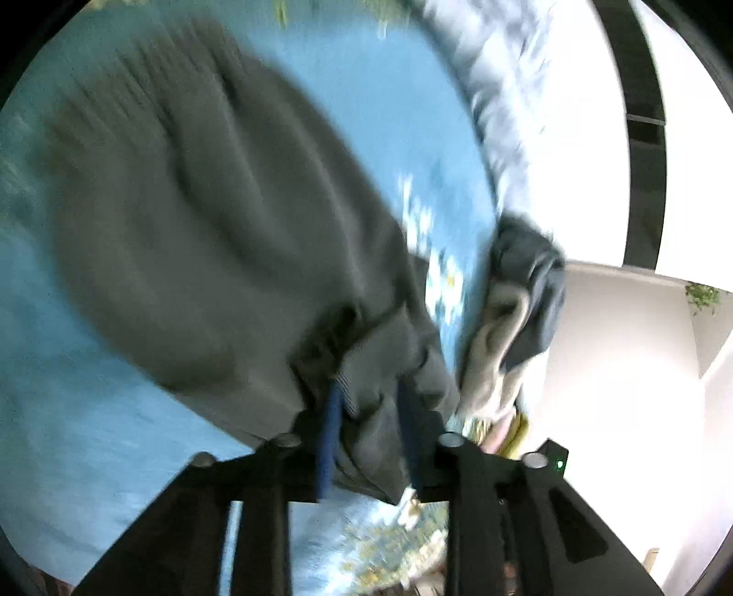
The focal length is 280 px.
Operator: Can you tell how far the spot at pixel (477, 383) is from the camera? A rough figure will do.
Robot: Approximately 45 cm.
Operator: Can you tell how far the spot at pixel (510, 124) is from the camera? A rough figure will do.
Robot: Approximately 39 cm.
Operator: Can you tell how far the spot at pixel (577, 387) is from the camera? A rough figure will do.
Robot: Approximately 156 cm.
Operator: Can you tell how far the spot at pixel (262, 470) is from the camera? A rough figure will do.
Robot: Approximately 6 cm.
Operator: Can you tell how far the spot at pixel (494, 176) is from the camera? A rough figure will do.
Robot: Approximately 47 cm.
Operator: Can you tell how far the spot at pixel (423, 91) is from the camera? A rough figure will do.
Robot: Approximately 29 cm.
